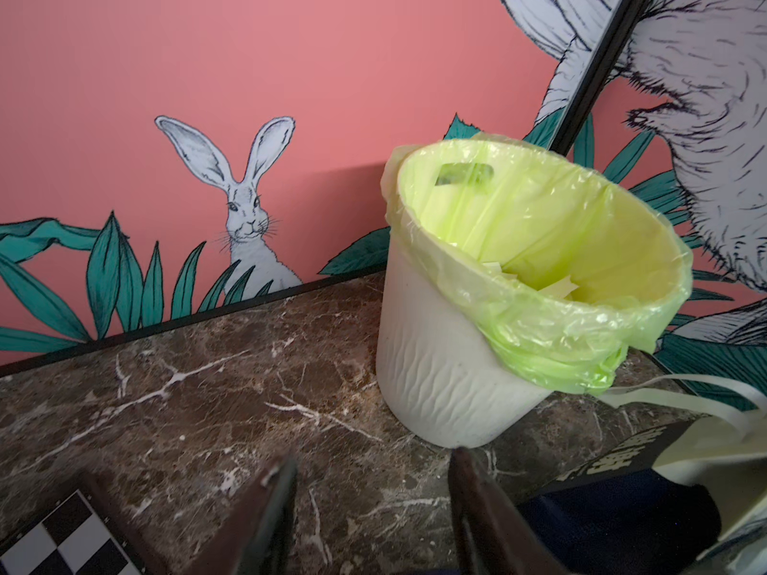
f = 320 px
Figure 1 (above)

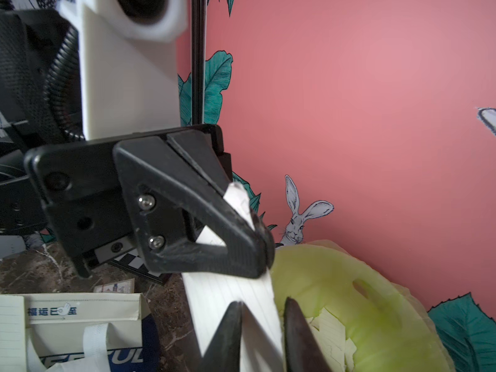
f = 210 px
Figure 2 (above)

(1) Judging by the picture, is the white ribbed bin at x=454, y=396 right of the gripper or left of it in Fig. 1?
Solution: Right.
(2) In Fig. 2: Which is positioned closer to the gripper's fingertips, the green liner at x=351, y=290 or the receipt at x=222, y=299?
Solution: The receipt.
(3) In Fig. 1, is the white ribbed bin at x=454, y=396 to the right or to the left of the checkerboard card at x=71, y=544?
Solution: Right.
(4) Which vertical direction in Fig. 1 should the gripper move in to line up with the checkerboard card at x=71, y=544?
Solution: Down.
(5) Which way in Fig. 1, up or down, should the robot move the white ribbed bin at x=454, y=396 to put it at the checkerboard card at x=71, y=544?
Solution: Down.
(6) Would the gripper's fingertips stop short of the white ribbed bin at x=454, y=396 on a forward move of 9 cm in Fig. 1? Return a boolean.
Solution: True
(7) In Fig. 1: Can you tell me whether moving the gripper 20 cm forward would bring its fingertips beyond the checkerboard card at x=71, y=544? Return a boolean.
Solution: True
